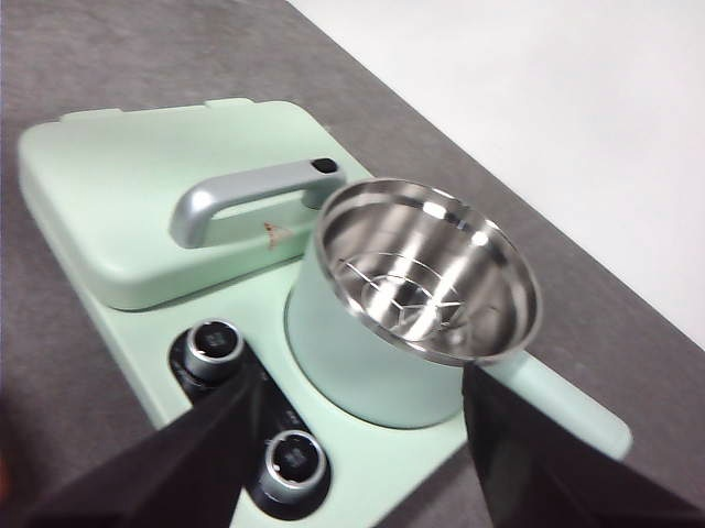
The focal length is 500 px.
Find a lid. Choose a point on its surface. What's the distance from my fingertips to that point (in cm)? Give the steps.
Where the fingertips would meet: at (365, 381), depth: about 12.3 cm
Lid: at (106, 175), depth: about 34.3 cm
Ahead = object depth - fingertip depth = 34.3 - 12.3 = 22.0 cm
Right of the fingertips: about -17.6 cm
Down from the fingertips: about -9.0 cm
Distance = sqrt(ahead^2 + right^2 + down^2) = sqrt(22.0^2 + (-17.6)^2 + (-9.0)^2) = 29.6 cm
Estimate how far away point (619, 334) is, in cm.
56.1
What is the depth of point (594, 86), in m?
0.604
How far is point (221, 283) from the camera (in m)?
0.354
